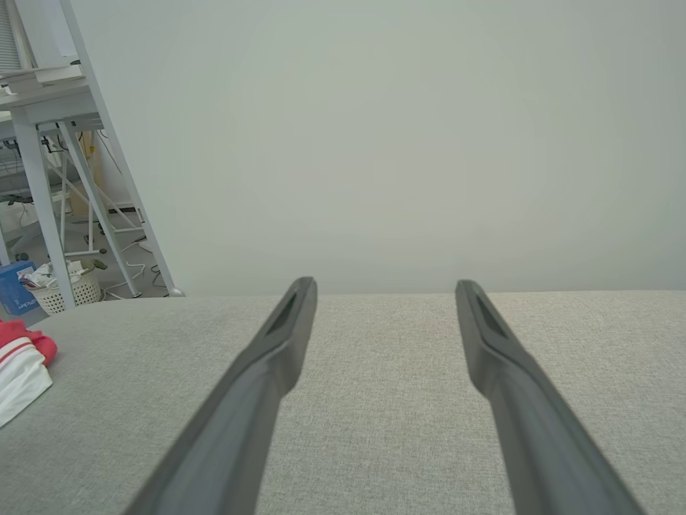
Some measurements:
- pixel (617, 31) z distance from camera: 43.8 centimeters
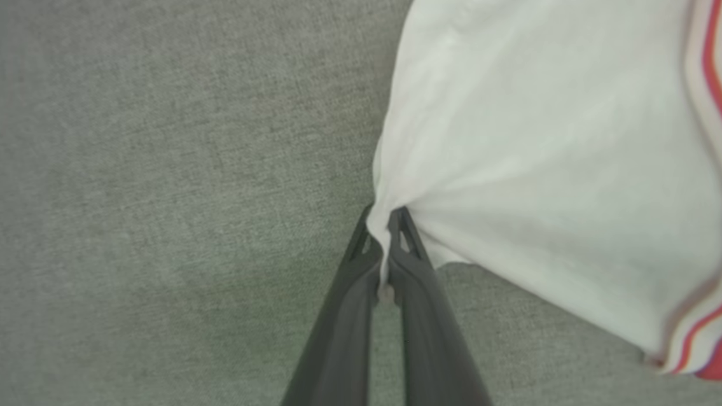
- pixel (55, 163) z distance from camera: 11.0 centimeters
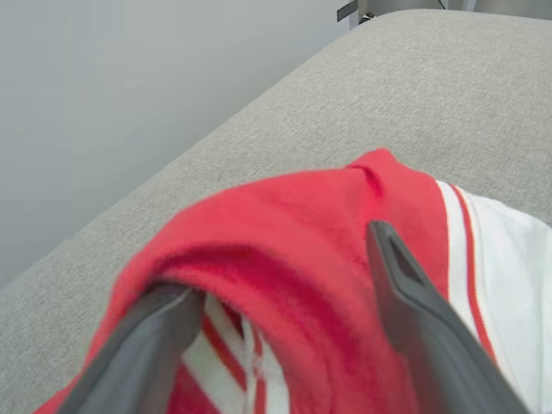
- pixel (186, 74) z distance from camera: 51.9 centimeters
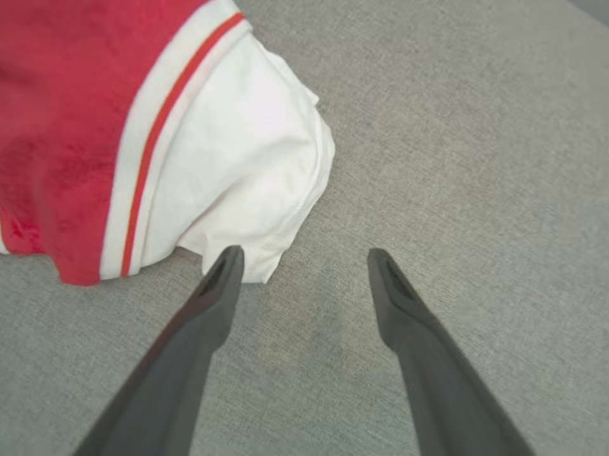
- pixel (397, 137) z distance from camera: 18.5 centimeters
